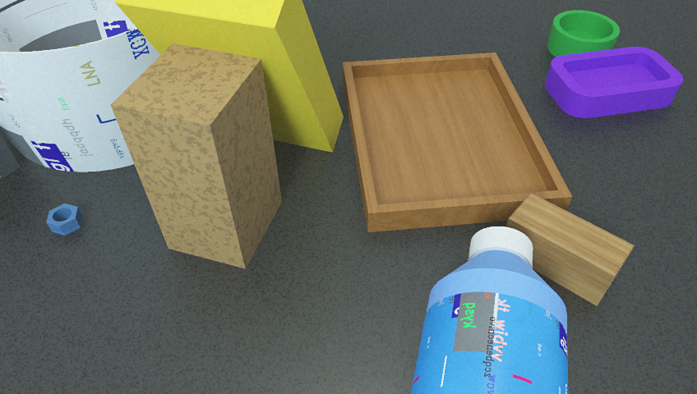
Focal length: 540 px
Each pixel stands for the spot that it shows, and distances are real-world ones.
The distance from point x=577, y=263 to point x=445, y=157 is 112 millimeters.
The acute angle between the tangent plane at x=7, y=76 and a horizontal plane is 89°.
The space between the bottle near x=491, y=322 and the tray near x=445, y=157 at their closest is 37 millimeters.
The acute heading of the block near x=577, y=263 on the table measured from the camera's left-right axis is 41°.
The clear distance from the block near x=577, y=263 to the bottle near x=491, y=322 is 15 millimeters.
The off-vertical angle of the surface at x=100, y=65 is 1°.
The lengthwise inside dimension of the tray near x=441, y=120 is 142 millimeters.
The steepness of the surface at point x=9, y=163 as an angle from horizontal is 90°.
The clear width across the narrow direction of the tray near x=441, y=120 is 106 millimeters.
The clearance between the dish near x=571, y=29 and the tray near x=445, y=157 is 58 millimeters.
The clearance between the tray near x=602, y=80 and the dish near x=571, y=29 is 7 millimeters.
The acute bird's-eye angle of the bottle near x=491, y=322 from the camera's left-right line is 75°.
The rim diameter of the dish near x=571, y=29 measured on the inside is 42 millimeters.
